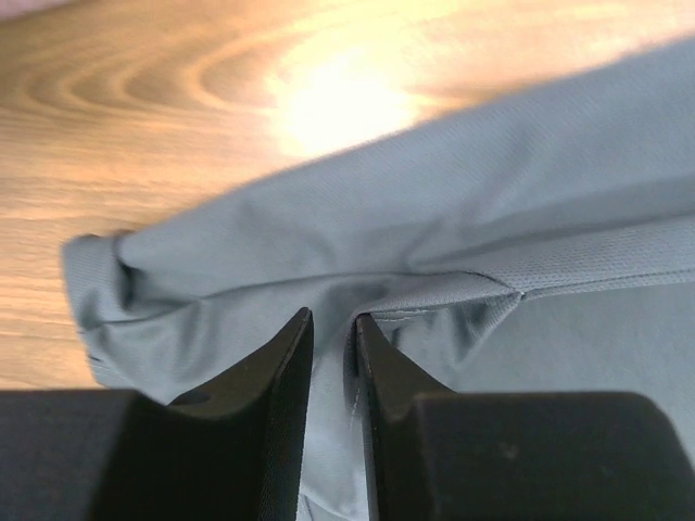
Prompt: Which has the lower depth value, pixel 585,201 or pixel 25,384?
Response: pixel 585,201

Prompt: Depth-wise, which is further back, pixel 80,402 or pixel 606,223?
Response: pixel 606,223

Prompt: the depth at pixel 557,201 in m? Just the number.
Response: 0.151

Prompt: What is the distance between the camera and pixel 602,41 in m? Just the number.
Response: 0.137

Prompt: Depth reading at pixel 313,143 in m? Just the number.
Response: 0.168

